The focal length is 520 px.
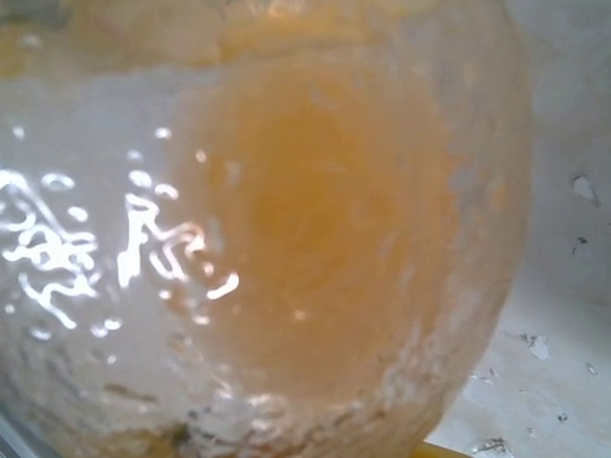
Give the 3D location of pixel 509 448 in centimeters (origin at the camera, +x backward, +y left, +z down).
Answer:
(-17.5, -7.0, 7.6)

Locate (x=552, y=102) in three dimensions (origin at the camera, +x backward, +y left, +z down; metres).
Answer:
(-0.176, -0.082, -0.042)

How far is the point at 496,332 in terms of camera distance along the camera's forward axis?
0.178 m

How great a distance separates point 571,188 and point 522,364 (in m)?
0.061

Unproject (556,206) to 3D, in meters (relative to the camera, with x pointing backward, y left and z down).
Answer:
(-0.174, -0.083, -0.007)

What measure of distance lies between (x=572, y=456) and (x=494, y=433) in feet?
0.080

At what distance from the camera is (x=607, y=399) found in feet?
0.541

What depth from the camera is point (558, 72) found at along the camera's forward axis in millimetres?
176

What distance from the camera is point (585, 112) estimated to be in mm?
172

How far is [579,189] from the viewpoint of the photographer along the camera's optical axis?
0.172m

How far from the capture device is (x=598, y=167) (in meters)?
0.170

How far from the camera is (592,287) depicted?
0.168 m

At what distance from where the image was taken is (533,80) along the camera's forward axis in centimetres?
17.9

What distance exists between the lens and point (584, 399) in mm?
167
